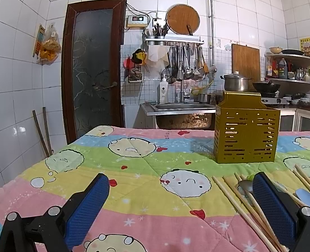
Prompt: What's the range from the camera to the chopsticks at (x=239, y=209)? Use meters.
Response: ~0.209 m

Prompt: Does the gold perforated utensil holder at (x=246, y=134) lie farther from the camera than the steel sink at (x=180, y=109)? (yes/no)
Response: no

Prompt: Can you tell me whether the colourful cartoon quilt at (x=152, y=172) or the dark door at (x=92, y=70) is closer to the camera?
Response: the colourful cartoon quilt

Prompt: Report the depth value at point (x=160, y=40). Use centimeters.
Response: ~150.4 cm

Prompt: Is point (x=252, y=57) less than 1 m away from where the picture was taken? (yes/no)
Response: no

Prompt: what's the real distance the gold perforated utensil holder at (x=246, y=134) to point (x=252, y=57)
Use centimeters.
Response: ~188.5 cm

